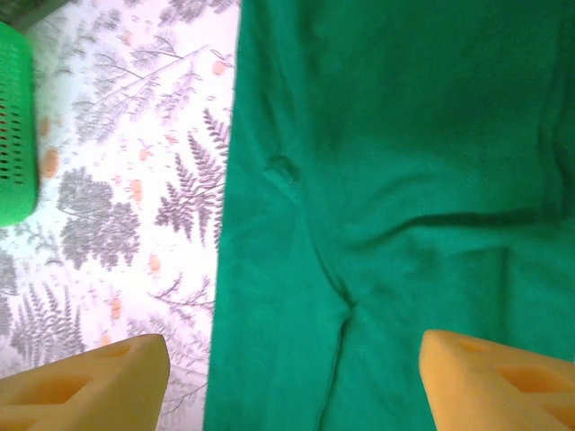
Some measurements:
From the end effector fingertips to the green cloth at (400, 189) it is 8.3 cm.
